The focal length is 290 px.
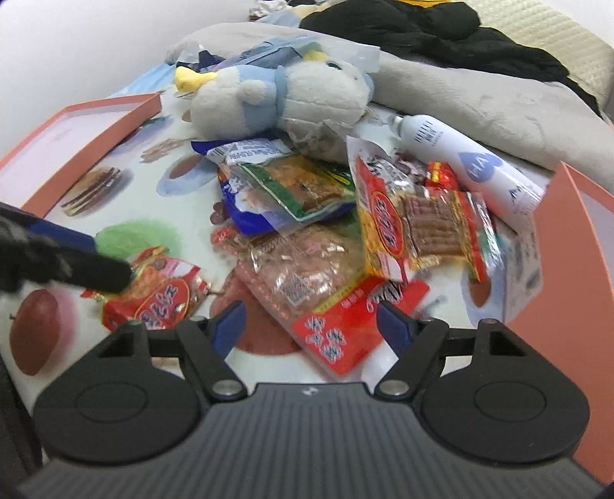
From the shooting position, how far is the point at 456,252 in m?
0.23

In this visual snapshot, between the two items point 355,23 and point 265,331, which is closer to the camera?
point 265,331

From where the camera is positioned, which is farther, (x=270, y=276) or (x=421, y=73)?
(x=421, y=73)

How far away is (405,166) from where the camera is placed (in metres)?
0.28

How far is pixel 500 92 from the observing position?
39.0cm

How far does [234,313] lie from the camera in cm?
11.6

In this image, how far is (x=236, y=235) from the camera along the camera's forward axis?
239 mm

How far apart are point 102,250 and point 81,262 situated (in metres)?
0.15

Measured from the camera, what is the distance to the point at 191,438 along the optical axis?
0.130ft

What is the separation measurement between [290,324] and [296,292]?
0.086ft

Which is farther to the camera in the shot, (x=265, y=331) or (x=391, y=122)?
(x=391, y=122)

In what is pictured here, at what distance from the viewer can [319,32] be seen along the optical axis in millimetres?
581

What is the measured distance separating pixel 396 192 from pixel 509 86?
1.504 feet

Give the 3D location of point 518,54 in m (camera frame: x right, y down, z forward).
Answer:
(0.515, -0.455, 0.451)

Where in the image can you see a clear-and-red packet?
[326, 303]

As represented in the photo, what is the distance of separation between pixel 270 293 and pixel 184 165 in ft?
0.68

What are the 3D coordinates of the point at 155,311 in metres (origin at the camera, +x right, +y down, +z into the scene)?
(-0.105, 0.050, 0.167)

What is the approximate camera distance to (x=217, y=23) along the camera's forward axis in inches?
46.81
